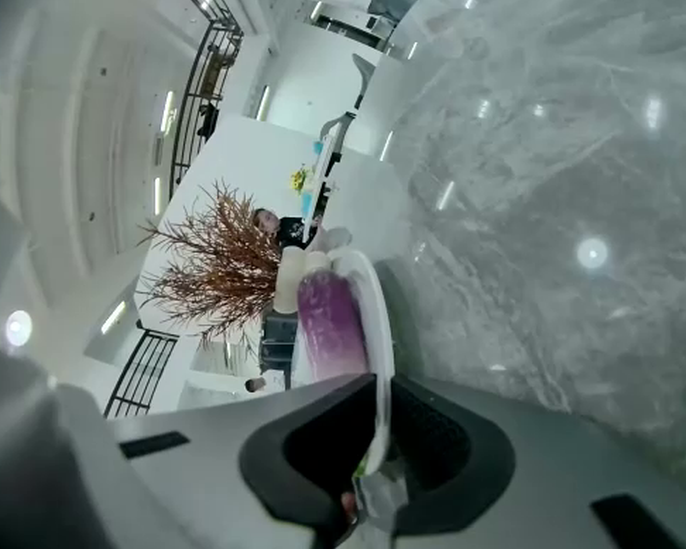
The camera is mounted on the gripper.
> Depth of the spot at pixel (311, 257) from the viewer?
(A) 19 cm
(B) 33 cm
B
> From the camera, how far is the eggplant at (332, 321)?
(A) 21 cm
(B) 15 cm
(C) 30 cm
B
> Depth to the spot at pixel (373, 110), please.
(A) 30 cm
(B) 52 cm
A
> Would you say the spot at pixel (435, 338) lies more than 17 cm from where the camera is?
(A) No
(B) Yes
A
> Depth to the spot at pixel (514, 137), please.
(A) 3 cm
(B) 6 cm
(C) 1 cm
B
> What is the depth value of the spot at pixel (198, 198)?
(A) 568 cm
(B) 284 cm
B
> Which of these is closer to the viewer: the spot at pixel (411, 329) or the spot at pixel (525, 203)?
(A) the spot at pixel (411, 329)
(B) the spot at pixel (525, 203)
B
